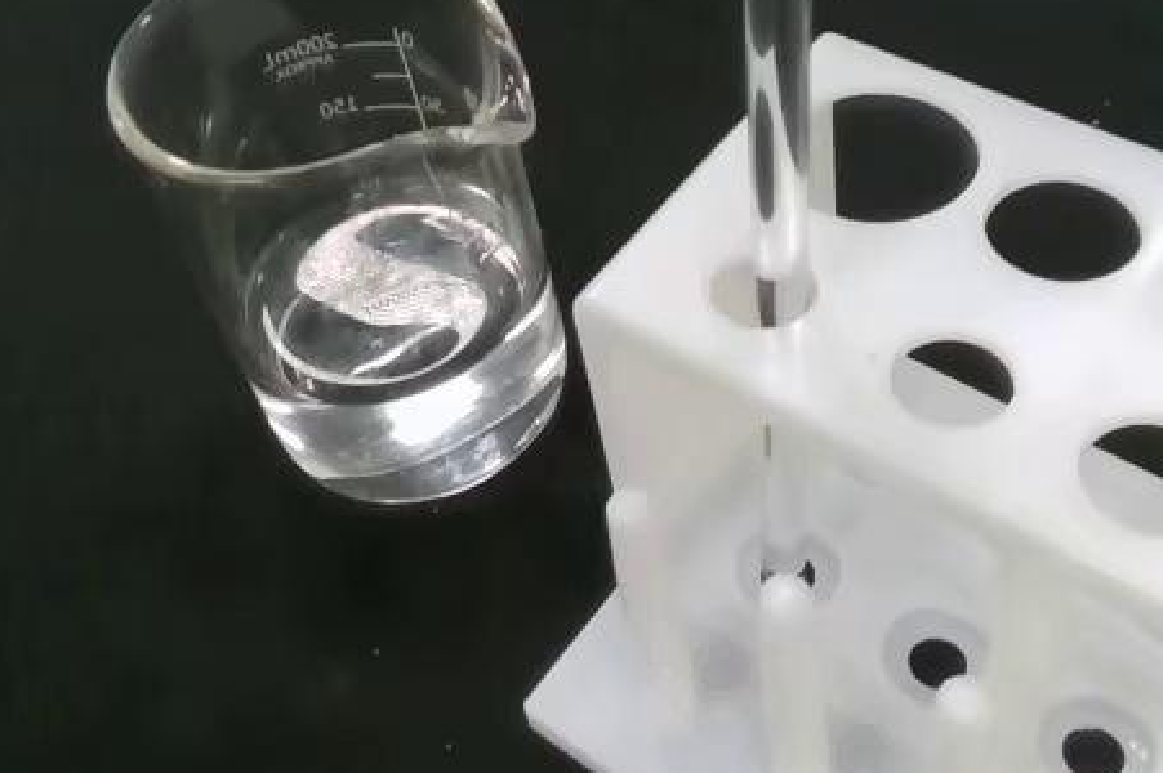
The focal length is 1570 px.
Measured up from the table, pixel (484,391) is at 2.5 cm.
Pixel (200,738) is 0.0 cm above the table.
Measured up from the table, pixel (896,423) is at 8.9 cm.
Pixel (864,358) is 8.9 cm above the table.
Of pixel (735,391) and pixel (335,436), pixel (335,436) is lower.
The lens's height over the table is 26.7 cm.
